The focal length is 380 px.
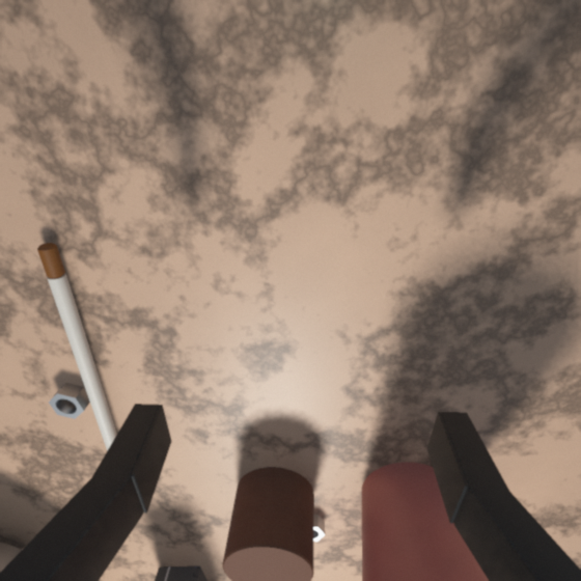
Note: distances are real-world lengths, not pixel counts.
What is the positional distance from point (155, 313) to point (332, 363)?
0.288 feet

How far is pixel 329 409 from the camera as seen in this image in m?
0.20

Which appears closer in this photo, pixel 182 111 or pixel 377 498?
pixel 182 111

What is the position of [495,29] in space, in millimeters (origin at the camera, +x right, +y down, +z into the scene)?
(64, -81, 119)

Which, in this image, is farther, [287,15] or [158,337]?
[158,337]

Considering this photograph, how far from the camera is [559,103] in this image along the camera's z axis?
5.05 inches

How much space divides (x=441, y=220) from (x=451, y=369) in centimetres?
7.7

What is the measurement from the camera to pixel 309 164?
0.14 metres

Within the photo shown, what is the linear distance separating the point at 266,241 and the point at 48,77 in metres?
0.10

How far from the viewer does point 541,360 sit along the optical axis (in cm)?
18.0

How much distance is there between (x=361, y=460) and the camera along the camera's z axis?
8.68 inches

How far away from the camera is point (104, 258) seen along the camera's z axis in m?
0.17

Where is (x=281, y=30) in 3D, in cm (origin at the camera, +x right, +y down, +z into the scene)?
(-0.3, -8.3, 12.3)

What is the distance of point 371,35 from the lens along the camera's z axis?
0.12 m

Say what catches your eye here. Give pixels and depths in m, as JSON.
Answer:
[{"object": "cylinder", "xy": [271, 528], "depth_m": 0.196}, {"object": "nut", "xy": [66, 406], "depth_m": 0.206}, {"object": "pen", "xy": [77, 338], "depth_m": 0.180}]

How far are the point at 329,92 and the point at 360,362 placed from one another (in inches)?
4.66

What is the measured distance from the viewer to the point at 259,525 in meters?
0.20

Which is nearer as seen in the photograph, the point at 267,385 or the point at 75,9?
the point at 75,9
